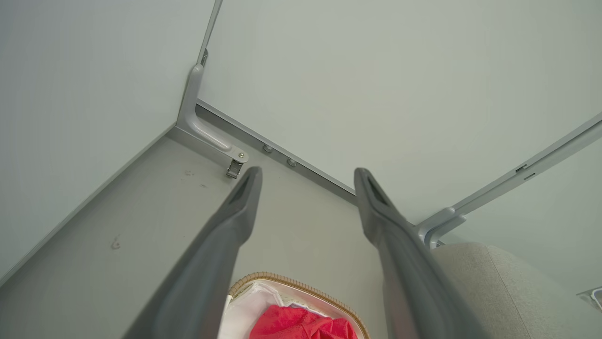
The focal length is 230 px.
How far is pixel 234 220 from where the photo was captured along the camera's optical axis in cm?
7.8

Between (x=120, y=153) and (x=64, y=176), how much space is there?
11.5 cm

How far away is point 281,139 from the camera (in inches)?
28.67

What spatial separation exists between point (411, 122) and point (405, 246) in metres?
0.643

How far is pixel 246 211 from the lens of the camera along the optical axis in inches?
3.25

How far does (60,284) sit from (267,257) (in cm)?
38.5

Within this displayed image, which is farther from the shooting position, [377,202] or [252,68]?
[252,68]

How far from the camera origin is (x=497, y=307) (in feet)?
1.458

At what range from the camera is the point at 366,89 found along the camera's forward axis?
595mm

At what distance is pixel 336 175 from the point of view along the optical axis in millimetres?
791

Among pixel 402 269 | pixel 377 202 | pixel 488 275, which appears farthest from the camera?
pixel 488 275

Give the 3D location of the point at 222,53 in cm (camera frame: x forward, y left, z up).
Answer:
(58.5, 20.3, 27.9)

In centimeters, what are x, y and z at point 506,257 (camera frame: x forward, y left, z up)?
(53.4, -49.9, -23.3)

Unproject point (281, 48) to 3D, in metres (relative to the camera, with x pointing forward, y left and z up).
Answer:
(0.558, 0.049, 0.279)

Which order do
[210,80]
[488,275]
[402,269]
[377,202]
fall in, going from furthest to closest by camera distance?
1. [210,80]
2. [488,275]
3. [377,202]
4. [402,269]

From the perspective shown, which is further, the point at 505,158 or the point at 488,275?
the point at 505,158

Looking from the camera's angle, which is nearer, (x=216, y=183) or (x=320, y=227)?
(x=216, y=183)

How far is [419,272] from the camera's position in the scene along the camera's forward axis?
0.200 ft

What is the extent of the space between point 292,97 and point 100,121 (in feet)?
1.424

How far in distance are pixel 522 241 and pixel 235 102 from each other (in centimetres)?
119.3

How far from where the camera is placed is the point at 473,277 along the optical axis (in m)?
0.506

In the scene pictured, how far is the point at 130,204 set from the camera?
0.481m

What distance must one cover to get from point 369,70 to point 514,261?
58.7 centimetres
